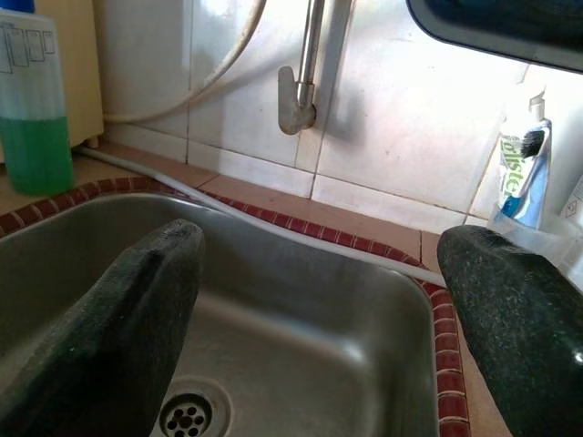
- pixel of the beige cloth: Can't see any beige cloth
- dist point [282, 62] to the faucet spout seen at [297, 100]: 8.4 centimeters
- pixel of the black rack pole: Not in this picture
